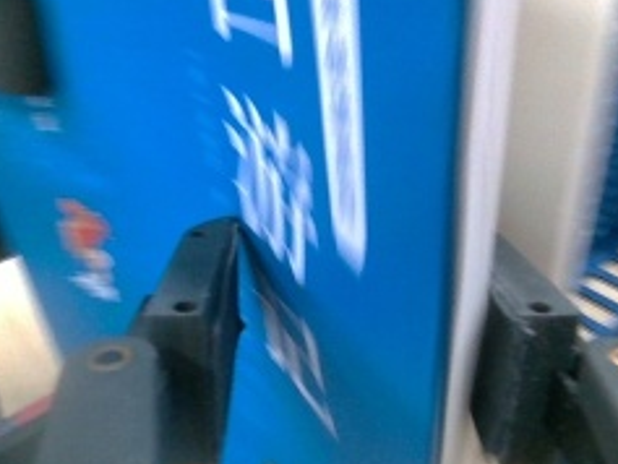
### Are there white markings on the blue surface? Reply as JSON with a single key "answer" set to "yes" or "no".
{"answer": "yes"}

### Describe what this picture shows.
A blurry close-up shows a blue object with white markings and a small red patch, with dark gripper fingers on either side of its edge.

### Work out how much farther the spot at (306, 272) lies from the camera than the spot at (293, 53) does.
2.2 centimeters farther.

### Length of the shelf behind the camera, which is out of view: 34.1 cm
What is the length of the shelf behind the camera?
The shelf behind the camera is 34.1 cm long.

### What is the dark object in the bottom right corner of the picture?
It is one of the gripper's dark fingers.

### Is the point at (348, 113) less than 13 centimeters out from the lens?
yes

